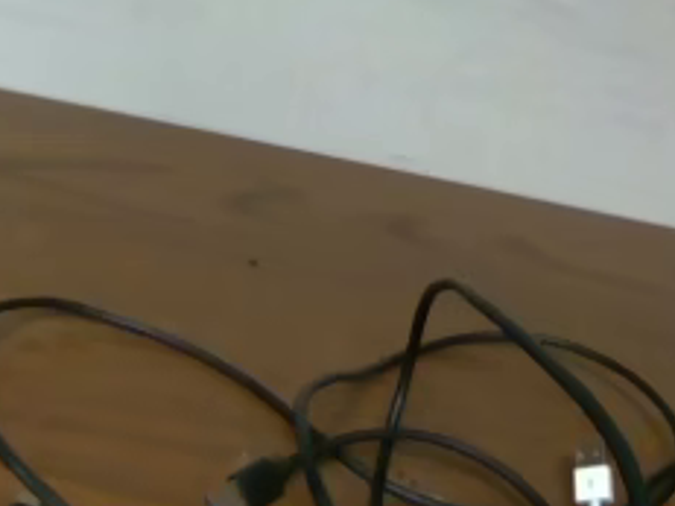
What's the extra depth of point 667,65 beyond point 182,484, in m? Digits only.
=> 0.265
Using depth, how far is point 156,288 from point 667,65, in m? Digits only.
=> 0.356
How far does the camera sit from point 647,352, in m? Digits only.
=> 0.501
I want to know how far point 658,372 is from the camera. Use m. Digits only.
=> 0.485
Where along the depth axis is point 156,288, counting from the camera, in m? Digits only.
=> 0.443
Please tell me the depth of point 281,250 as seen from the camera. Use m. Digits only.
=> 0.502
